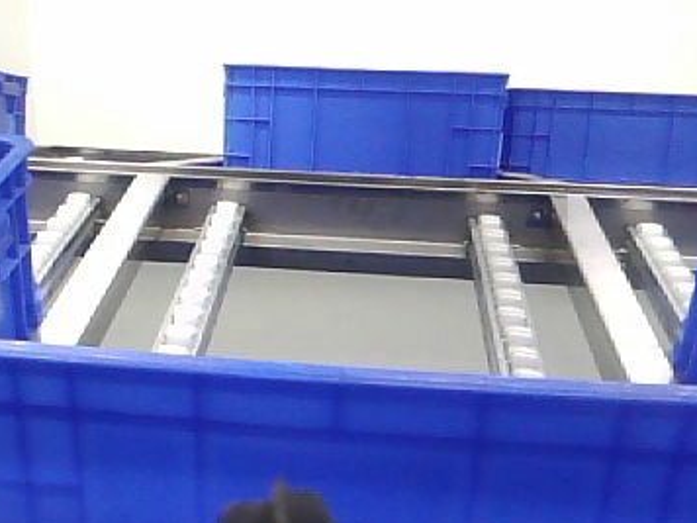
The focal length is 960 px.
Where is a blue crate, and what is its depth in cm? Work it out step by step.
Location: (292, 118)
Edges: (226, 116), (502, 127)
Span in pixels = √((502 − 226)² + (127 − 116)²) = 276 px
Actual span ≈ 42.3 cm
Depth = focal length × actual span ÷ span in pixels = 960 × 42.3 ÷ 276 = 147.1 cm
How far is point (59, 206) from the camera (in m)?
1.15
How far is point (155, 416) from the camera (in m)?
0.49
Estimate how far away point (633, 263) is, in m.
1.07
